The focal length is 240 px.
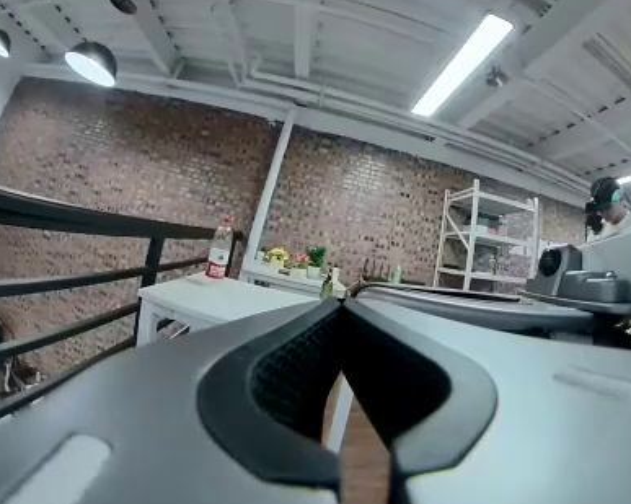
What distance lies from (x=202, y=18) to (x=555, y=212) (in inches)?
218.38

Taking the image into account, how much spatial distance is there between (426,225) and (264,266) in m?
1.899

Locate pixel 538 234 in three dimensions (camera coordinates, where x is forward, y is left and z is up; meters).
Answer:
(2.939, -3.351, 0.072)

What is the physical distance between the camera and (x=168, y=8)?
150.3cm

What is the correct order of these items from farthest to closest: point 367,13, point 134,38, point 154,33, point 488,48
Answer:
point 134,38 > point 154,33 > point 367,13 > point 488,48

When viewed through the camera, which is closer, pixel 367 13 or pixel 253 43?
pixel 367 13

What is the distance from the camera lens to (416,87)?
6.925 ft

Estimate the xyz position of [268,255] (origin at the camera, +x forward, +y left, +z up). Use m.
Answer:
(2.107, 0.398, -0.033)

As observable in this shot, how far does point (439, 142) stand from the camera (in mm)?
2644

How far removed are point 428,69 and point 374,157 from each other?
114.5cm

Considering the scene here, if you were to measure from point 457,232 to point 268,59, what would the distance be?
2875 millimetres

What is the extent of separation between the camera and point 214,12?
127.3 centimetres

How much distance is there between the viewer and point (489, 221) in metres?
2.215

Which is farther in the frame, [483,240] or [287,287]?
[483,240]

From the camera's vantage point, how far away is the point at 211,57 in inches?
89.64

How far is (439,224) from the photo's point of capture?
2.769 meters

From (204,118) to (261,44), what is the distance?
1.081 metres

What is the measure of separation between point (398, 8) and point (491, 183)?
2605mm

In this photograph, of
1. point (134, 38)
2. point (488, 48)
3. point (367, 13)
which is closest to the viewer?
point (488, 48)

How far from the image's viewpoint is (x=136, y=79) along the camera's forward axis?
7.383ft

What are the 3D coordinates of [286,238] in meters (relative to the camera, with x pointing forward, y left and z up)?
(2.642, 0.313, 0.134)

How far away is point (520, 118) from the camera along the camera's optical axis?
2.108 metres
